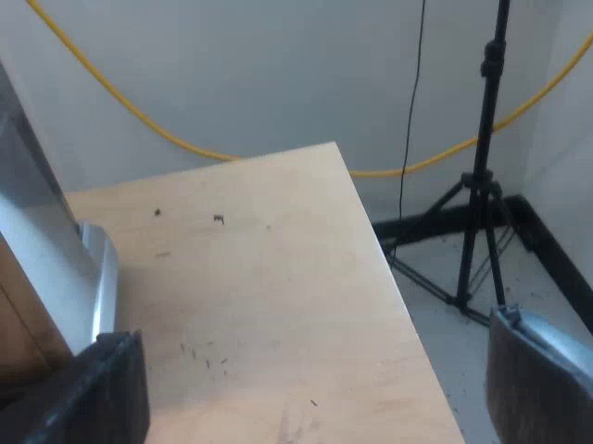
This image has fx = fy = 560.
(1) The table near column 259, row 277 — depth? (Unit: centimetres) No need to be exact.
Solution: 55 cm
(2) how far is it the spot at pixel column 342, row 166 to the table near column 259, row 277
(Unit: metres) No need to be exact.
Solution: 0.20 m
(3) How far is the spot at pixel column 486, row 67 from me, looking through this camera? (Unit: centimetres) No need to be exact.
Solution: 100 cm
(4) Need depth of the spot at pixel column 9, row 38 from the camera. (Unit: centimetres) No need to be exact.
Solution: 102 cm
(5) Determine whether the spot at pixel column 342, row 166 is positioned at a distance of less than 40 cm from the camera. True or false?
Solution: False
